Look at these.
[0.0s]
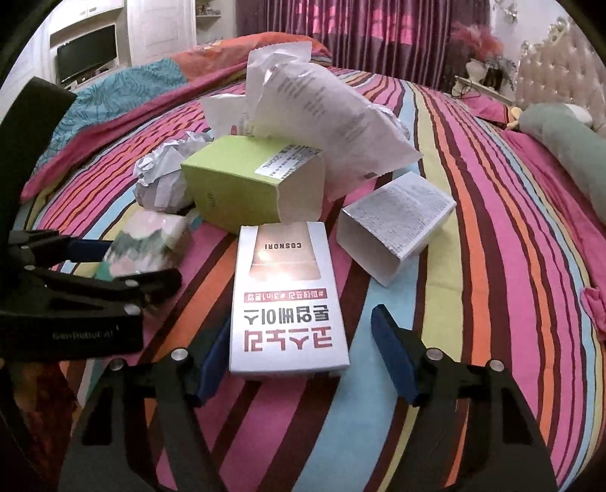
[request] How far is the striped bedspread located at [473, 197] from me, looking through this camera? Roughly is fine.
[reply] Maybe 21 cm.
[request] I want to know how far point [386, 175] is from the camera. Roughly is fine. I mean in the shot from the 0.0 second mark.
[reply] About 22 cm from the camera.
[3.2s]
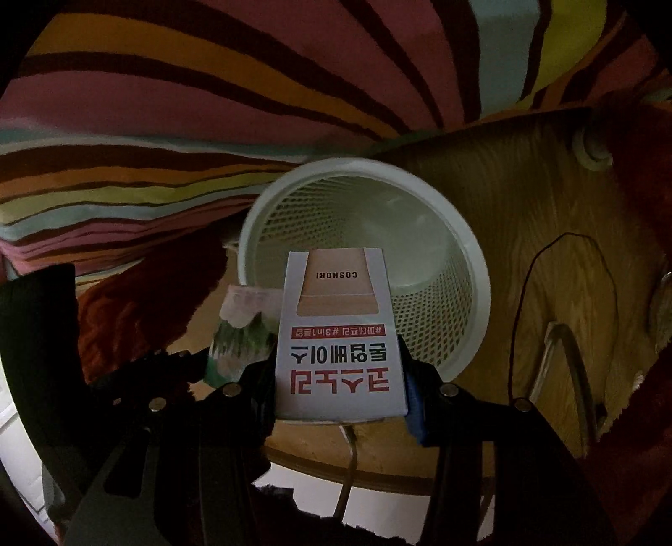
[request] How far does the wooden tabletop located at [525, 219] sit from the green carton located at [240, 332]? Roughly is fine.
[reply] About 42 cm apart.
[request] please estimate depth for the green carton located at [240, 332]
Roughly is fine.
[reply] It's 14 cm away.
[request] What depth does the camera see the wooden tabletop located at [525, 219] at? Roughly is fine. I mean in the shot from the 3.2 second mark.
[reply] It's 33 cm away.
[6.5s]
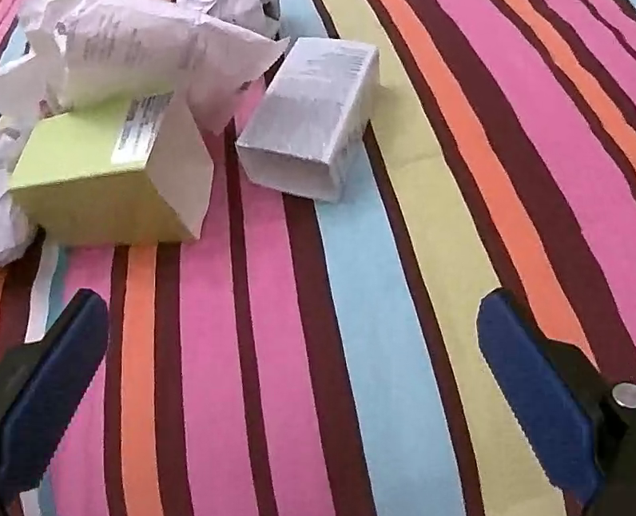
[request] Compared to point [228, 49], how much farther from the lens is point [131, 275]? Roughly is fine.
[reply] 3 cm.
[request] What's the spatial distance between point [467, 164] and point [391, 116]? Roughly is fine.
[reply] Close to 5 cm.
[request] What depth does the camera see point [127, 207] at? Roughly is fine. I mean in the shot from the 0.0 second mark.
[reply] Roughly 19 cm.
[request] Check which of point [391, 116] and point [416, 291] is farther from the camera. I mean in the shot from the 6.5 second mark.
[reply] It would be point [391, 116].
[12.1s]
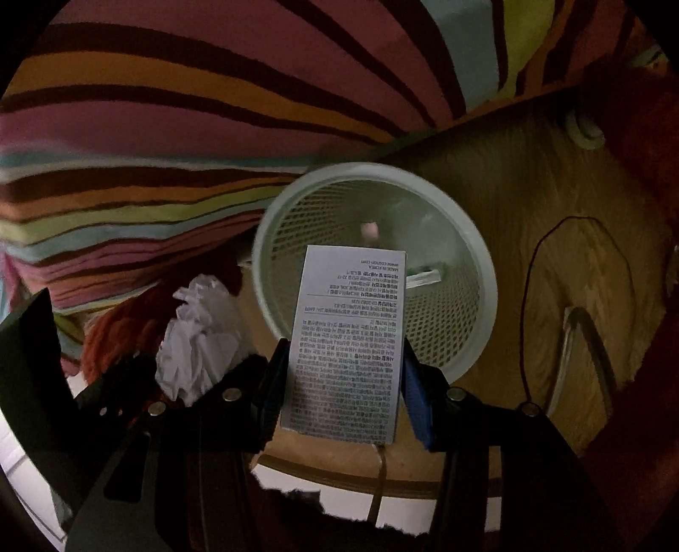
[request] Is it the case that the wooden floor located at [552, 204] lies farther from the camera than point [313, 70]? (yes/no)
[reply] yes
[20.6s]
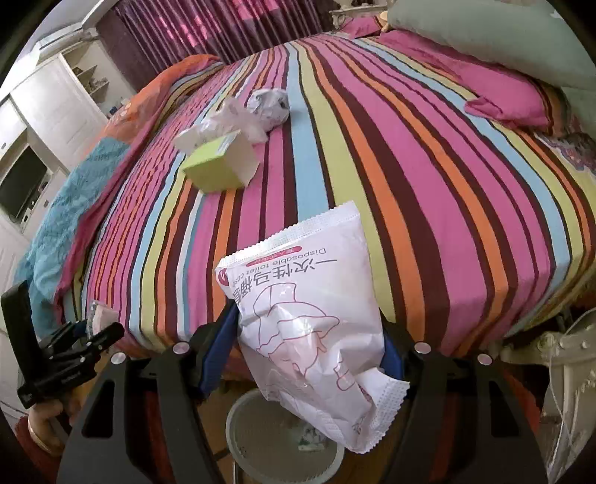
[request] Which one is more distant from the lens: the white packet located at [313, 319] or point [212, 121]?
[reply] Farther: point [212, 121]
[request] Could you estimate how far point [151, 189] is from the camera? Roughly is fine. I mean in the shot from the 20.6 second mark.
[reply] Somewhere near 40 cm.
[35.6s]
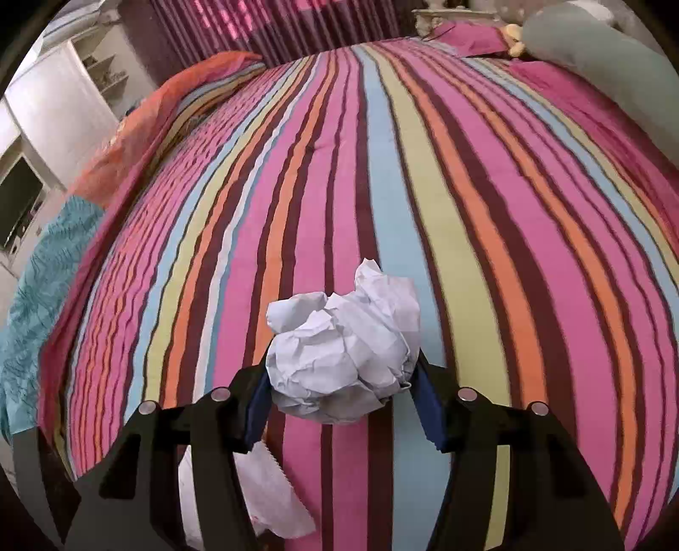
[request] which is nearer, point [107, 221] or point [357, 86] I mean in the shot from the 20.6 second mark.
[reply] That's point [357, 86].
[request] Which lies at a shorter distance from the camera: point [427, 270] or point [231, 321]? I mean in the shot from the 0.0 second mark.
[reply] I'd say point [231, 321].
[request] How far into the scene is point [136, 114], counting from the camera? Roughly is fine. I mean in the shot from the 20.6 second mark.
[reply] About 59 cm from the camera.
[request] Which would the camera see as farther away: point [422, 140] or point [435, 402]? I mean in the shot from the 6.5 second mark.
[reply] It would be point [422, 140].
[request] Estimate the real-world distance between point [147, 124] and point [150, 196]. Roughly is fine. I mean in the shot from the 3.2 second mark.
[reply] roughly 10 cm
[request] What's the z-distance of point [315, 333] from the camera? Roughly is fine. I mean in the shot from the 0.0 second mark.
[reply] Roughly 9 cm from the viewpoint.
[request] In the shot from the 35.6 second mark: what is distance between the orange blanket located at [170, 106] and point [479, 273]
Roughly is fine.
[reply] It's about 84 cm.
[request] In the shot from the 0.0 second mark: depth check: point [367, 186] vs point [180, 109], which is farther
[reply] Point [180, 109] is farther.
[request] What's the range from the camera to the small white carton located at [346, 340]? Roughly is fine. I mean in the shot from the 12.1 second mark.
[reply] Somewhere near 10 cm.
